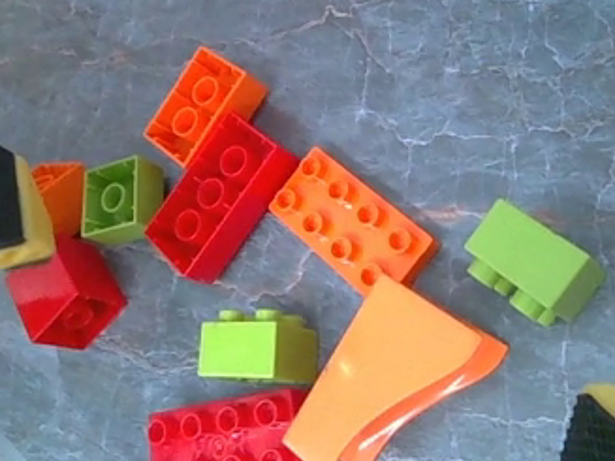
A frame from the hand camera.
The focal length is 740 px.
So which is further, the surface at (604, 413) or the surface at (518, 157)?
The surface at (518, 157).

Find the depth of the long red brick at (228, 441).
Around 26.9 centimetres.

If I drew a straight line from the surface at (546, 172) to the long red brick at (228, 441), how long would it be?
Around 14.5 centimetres.

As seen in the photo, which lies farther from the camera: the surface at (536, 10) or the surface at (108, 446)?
The surface at (108, 446).

